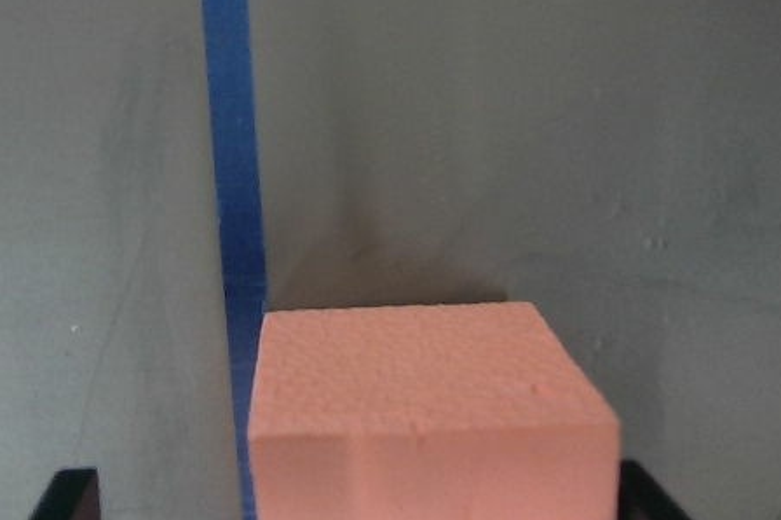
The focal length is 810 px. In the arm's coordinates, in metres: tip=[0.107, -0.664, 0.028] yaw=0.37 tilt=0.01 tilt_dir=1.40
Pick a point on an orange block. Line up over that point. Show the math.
Orange block: pixel (426, 452)
Where the gripper would land: (341, 483)
Error right in the image ~ 0.012 m
Error up in the image ~ 0.019 m
Image right, in the arm's axes = (cos(yaw), sin(yaw)) = (cos(0.37), sin(0.37)) = (0.932, 0.362)
Image up, in the arm's axes = (-sin(yaw), cos(yaw)) = (-0.362, 0.932)
Move = error right * image right + error up * image up = 0.012 * (0.932, 0.362) + 0.019 * (-0.362, 0.932) = (0.004, 0.022) m
New position = tip + move = (0.107, -0.664) + (0.004, 0.022) = (0.111, -0.642) m
Length of the move = sqrt(0.004**2 + 0.022**2) = 0.022 m
Lined up before moving (within 0.02 m)? 0.022 >= 0.02, so no
